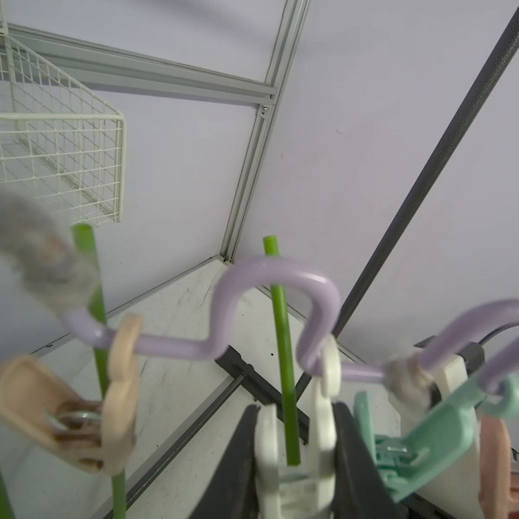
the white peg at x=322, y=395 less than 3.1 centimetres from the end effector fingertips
yes
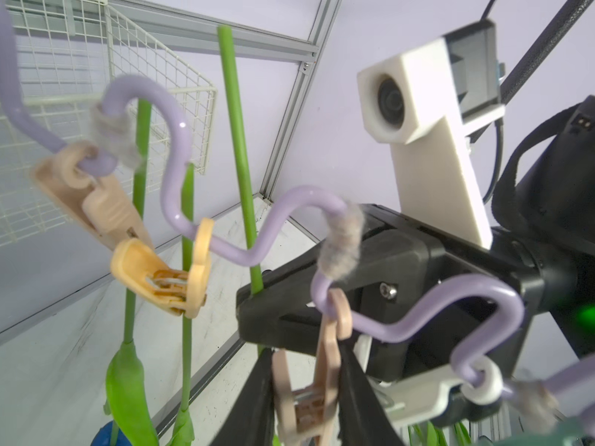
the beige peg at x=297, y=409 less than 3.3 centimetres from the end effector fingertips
yes
